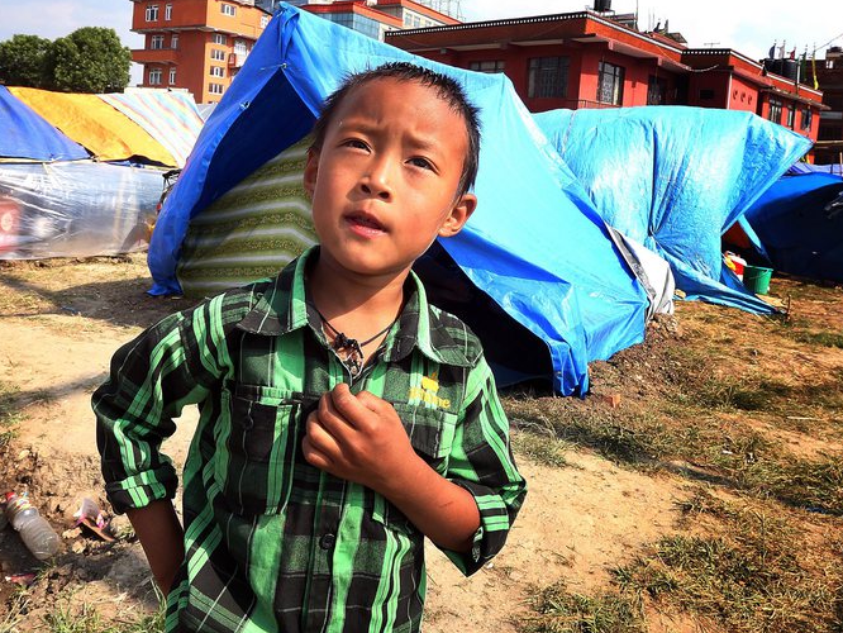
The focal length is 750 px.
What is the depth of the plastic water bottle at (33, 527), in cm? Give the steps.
Edge pixels: (10, 495), (53, 558)
True size ≈ 30.5 cm
Size in the image = √((53 - 10)² + (558 - 495)²) = 76 px
Distance from the camera = focal length · true size / size in the image = 750 · 30.5 / 76 = 301.0 cm
